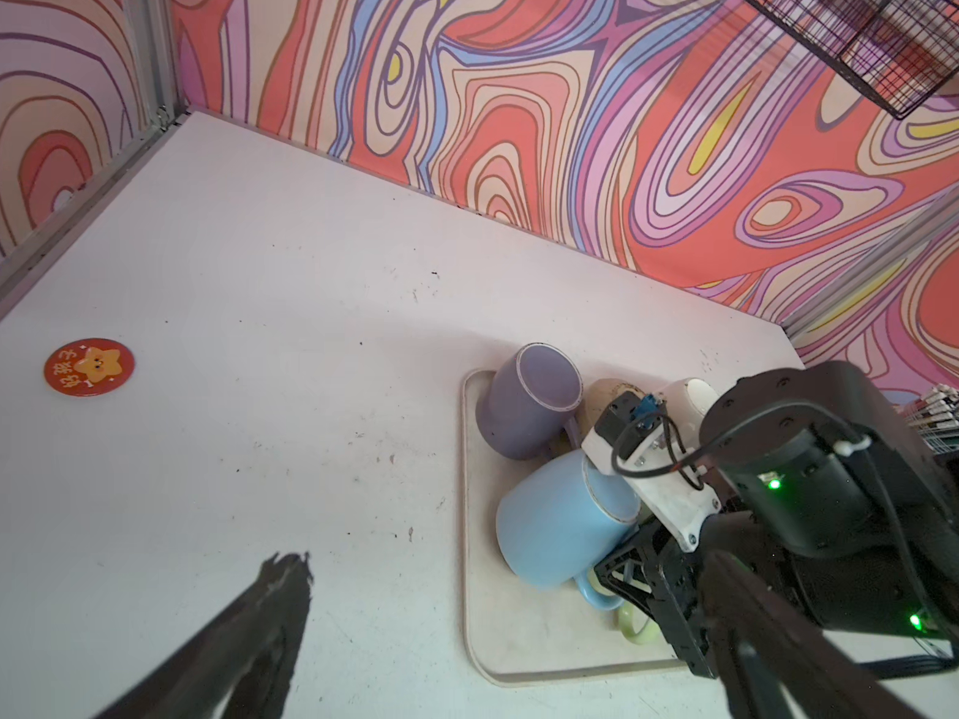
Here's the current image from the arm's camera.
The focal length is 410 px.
in the cam frame, jaws up or down toward the tray at (536,636) Answer: Go down.
How far ahead along the tool axis is the tray at (536,636) from the TCP? Answer: Around 140 mm forward.
Please identify which of the red badge at (91,365) and the blue mug at (569,511) is closest to the gripper fingertips. Answer: Closest is the blue mug.
how far is the tray at (536,636) off the gripper centerline, left or right? Answer: Approximately 28 mm to the right.
